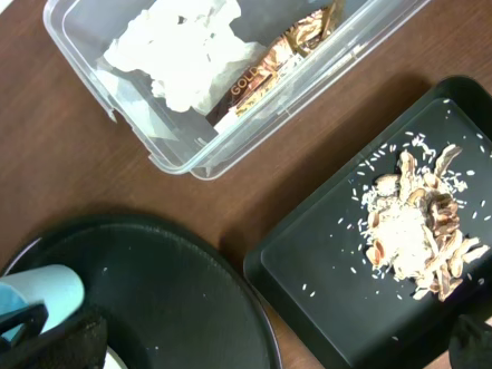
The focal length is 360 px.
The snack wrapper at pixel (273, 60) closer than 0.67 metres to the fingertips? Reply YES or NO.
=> YES
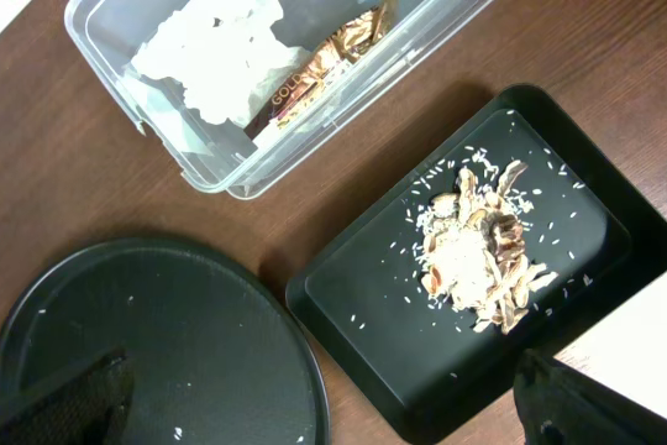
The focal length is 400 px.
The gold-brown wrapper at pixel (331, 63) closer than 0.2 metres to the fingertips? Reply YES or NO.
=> NO
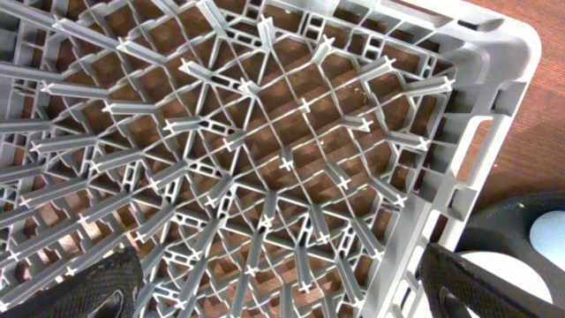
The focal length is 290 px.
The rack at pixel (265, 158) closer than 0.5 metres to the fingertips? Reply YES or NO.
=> YES
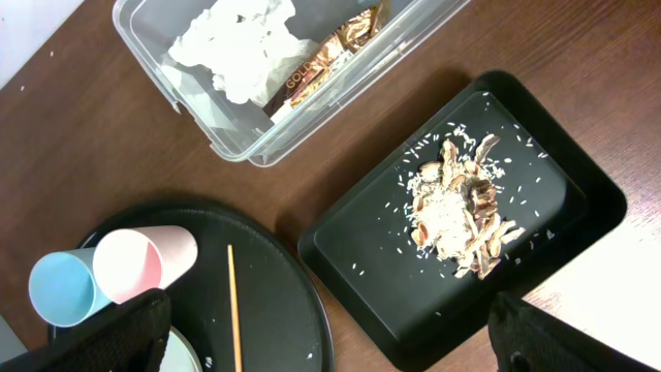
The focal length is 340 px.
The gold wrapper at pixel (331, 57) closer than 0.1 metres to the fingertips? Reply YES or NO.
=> NO
